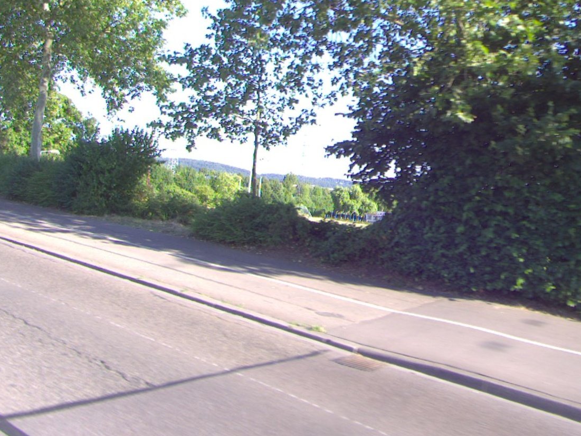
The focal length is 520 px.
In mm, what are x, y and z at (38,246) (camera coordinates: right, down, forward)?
(-4930, 537, 11430)

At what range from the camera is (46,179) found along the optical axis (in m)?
20.4

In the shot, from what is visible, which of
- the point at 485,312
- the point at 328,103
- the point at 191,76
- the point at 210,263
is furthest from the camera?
the point at 191,76

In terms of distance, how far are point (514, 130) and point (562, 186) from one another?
1.39 m

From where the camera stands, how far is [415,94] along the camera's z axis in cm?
961

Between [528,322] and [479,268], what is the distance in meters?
1.74

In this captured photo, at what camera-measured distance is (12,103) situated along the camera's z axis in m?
27.9

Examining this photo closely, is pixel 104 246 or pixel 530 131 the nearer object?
pixel 530 131

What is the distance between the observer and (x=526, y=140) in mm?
7965

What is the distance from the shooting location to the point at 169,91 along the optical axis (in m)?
24.6

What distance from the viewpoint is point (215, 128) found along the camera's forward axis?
15627 millimetres

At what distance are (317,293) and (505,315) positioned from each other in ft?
10.2

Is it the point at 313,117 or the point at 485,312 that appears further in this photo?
the point at 313,117

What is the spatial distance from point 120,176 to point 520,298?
14182 mm

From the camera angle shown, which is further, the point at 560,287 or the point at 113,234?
the point at 113,234

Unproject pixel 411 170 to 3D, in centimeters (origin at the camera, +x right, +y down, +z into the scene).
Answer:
(255, -96, 1063)

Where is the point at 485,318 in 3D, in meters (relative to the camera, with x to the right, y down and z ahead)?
(3.00, 1.49, 7.70)

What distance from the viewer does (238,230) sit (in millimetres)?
13580

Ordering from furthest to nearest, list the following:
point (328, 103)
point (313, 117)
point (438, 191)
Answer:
point (313, 117) > point (328, 103) > point (438, 191)

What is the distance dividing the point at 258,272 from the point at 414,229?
3209 millimetres

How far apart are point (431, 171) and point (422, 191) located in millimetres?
424

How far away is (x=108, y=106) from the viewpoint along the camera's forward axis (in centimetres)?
2673

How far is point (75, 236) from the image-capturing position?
13512 millimetres
